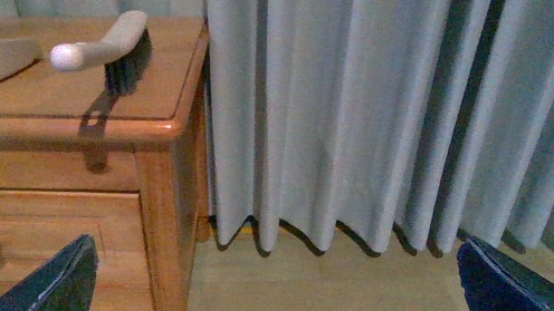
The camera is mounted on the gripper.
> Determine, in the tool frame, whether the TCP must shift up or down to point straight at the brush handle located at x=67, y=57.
Down
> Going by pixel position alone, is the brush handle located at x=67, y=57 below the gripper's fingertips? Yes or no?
No
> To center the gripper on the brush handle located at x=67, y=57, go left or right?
Left
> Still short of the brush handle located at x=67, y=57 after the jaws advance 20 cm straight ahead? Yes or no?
Yes
